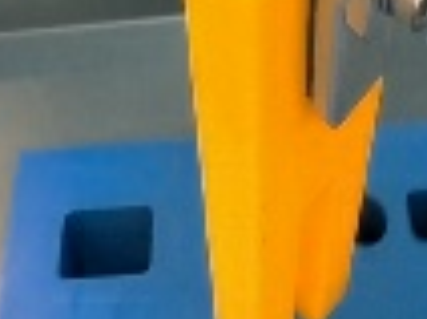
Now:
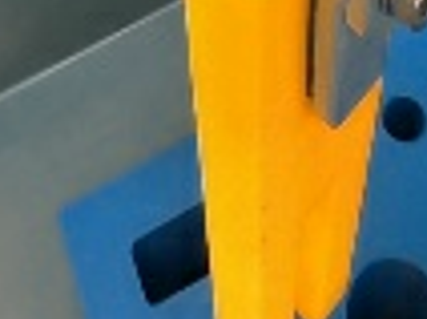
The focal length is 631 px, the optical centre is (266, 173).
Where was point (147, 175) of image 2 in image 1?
[105, 158]
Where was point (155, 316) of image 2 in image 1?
[60, 289]
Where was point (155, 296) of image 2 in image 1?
[93, 273]
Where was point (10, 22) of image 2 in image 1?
out of view
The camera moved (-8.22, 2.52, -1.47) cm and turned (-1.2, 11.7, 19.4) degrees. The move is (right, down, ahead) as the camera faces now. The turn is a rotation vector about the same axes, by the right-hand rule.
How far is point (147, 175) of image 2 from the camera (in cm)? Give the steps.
Same point in image 1: (105, 158)
Lens distortion: small
With the camera's turn undone = (105, 158) rotated by (1.2, -11.7, -19.4) degrees = (-37, 225)
Disparity in x = -37 - 147 = -184 px
Pixels from centre = -37 - 266 = -303 px
Depth = (focal length * move right - pixels from centre * move ahead) / disparity = (631 * (-8.22) - (-303) * (-1.47)) / (-184) = (-5186.82 - 445.41) / (-184) = -5632.23 / (-184) = 30.6 cm
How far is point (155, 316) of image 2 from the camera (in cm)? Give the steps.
Same point in image 1: (60, 289)
Lens distortion: small, but non-square pixels can throw off triangulation
Depth: about 27.7 cm
